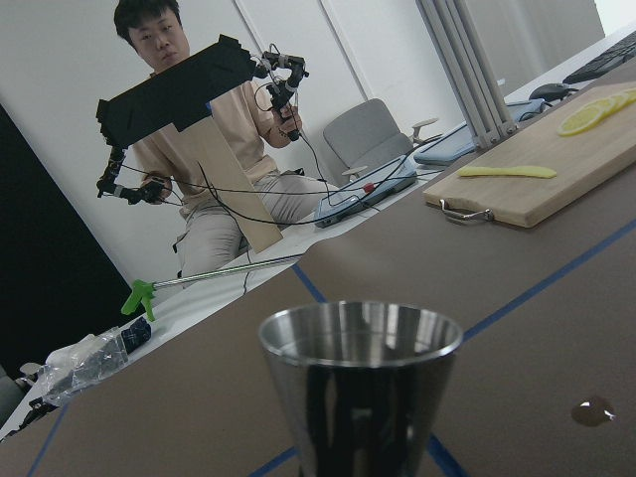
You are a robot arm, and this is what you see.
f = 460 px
Q1. Which object lies further away from the lens, the spot at (386,250) or the spot at (20,126)? Answer in JSON.
A1. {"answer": "spot at (20,126)"}

Q2. how much further is the spot at (48,215) than the spot at (175,326) from the cam
Use metres. Answer in JSON.
A2. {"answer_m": 1.15}

Q3. The spot at (14,98) — depth (metres)? Answer in JSON.
A3. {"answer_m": 2.22}

